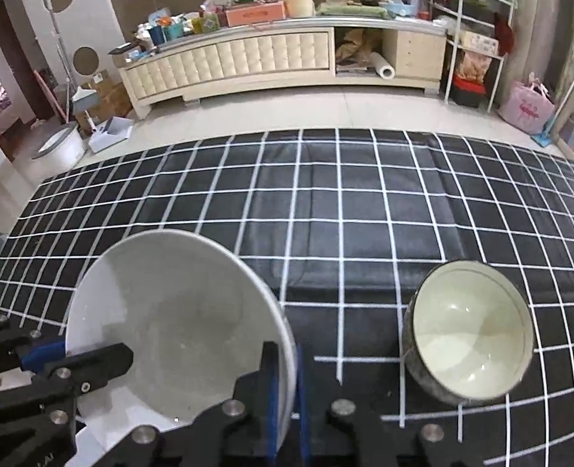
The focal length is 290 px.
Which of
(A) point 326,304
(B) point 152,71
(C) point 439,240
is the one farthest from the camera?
(B) point 152,71

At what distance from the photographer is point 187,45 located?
1.162 meters

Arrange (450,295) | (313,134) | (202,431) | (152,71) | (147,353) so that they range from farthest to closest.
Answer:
(152,71)
(313,134)
(450,295)
(147,353)
(202,431)

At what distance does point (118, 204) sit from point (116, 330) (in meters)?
0.283

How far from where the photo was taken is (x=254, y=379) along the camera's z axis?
0.088 meters

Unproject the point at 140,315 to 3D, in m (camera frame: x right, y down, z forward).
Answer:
(-0.080, 0.042, 0.140)

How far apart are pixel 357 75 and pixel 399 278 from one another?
139.9 cm

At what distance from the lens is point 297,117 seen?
1.233 m

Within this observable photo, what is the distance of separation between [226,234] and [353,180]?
0.508 feet

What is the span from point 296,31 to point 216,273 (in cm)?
139.5

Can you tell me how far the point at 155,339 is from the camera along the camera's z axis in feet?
0.470

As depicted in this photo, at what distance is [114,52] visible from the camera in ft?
3.648

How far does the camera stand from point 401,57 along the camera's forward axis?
1207 millimetres

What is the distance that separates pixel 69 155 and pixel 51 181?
1106mm

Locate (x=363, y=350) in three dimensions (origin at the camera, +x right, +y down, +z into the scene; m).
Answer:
(0.061, 0.090, 0.209)

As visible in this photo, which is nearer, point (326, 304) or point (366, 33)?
point (326, 304)

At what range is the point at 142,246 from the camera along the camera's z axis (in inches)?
4.95

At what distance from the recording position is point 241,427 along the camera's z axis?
0.218 feet

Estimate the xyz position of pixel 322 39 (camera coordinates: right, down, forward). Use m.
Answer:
(0.166, -0.939, 1.165)

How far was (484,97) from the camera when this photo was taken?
1227mm

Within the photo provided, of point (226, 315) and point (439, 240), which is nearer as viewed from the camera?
point (226, 315)

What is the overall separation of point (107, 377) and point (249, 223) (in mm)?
214

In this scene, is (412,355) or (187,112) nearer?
(412,355)
